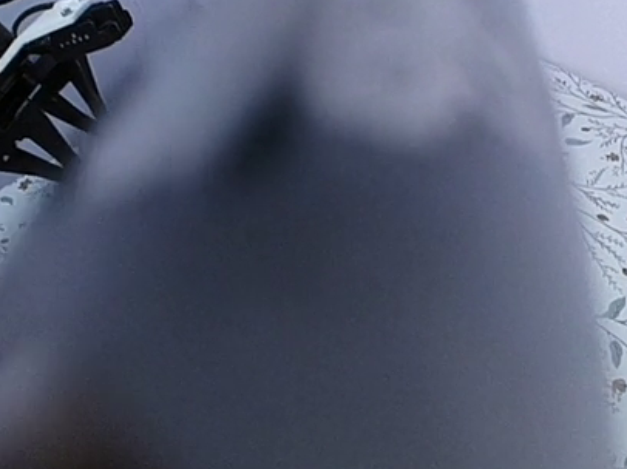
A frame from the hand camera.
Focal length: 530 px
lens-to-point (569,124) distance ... 50.2 cm
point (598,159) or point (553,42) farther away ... point (553,42)
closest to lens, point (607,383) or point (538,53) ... point (607,383)
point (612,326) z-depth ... 33.8 cm
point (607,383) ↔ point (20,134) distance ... 43.0 cm
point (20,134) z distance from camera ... 31.3 cm
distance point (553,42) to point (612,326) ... 39.5 cm
